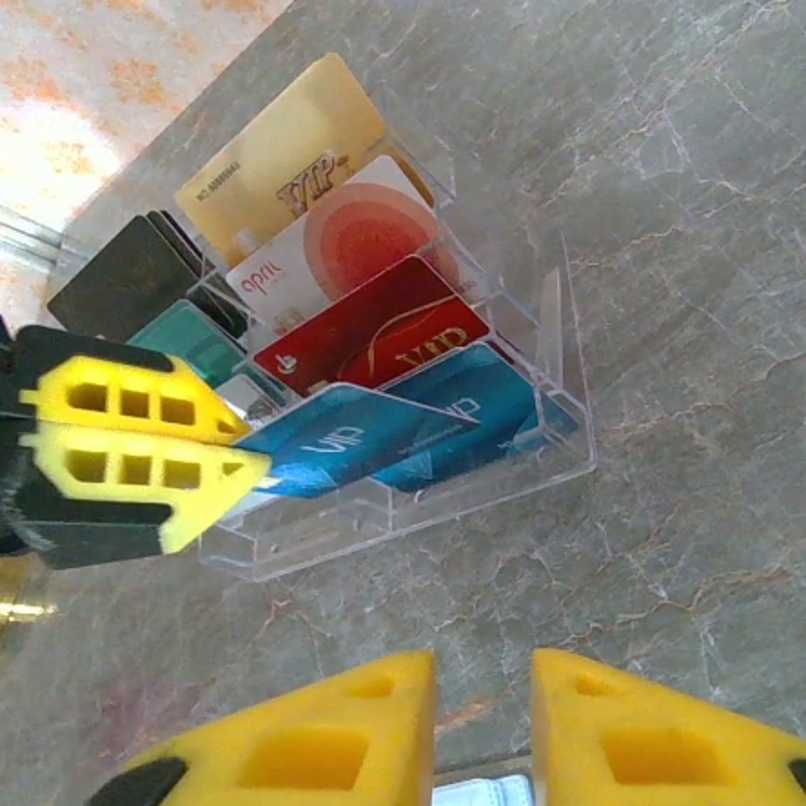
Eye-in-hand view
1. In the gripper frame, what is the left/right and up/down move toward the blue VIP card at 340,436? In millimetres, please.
45 left, then 30 down
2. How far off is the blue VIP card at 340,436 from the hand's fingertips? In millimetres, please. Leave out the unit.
139
